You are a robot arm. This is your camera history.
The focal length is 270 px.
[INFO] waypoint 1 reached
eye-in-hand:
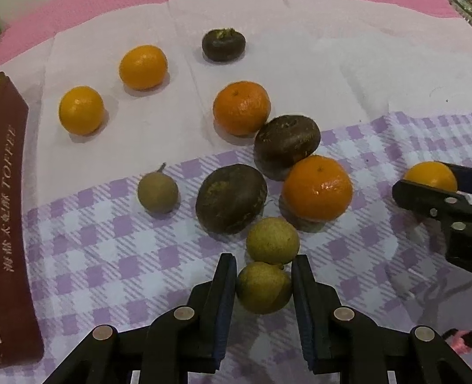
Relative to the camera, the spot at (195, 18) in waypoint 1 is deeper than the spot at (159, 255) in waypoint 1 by 9.7 cm.
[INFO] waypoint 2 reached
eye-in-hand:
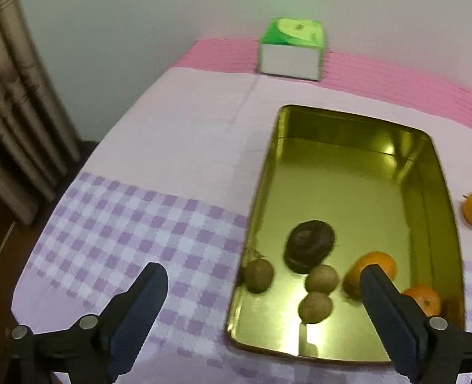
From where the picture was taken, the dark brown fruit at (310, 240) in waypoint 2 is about 20.1 cm away.
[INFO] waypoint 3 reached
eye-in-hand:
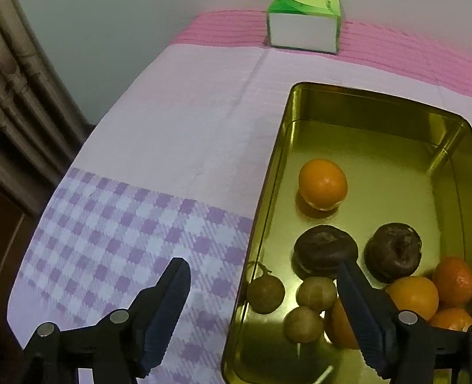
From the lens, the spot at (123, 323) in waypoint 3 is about 7.3 cm away.
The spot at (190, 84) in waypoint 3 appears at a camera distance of 31.2 cm.
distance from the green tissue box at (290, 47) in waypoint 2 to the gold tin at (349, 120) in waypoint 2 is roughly 16.5 cm
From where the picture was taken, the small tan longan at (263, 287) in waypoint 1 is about 10.8 cm away.
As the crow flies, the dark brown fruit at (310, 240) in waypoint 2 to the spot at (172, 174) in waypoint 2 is 16.2 cm.
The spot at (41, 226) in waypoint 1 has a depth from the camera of 15.5 cm.
